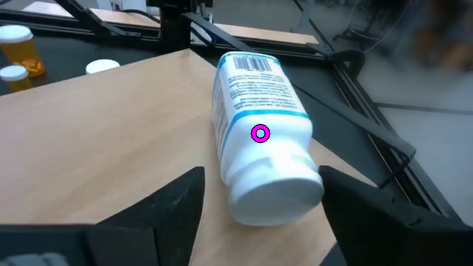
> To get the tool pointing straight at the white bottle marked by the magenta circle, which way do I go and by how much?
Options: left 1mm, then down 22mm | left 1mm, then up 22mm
left 1mm, then up 22mm
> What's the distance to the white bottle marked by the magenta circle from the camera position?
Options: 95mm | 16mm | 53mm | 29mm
95mm
